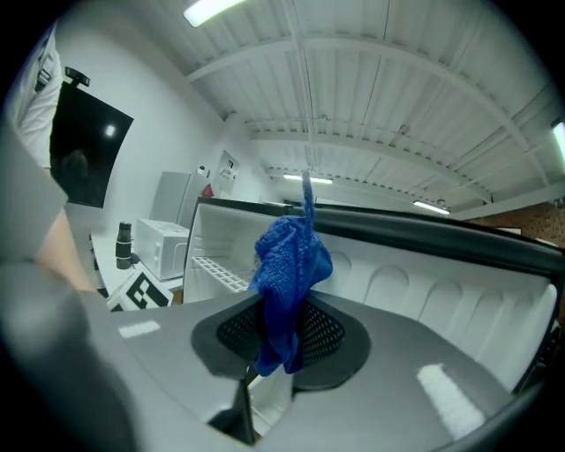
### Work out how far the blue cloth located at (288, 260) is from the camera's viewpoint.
About 0.09 meters.

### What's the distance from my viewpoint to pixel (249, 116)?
1.93 meters, roughly.

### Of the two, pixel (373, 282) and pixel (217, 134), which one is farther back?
That's pixel (217, 134).

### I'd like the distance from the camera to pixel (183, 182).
That's 1.11 meters.

